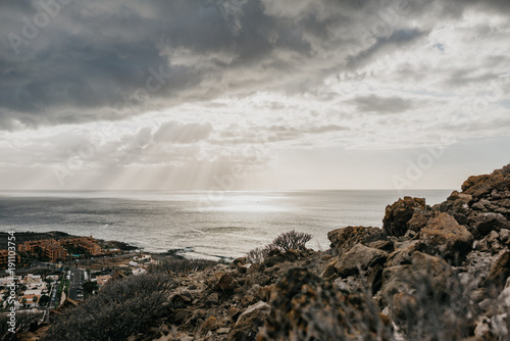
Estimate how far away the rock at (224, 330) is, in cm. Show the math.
Opposite edges: (216, 330), (230, 330)
True span ≈ 26.1 cm
Span in the image = 230 - 216 = 14 px
Focal length ≈ 280 px
Depth = focal length * true span / span in the image = 280 * 26.1 / 14 = 522.0 cm
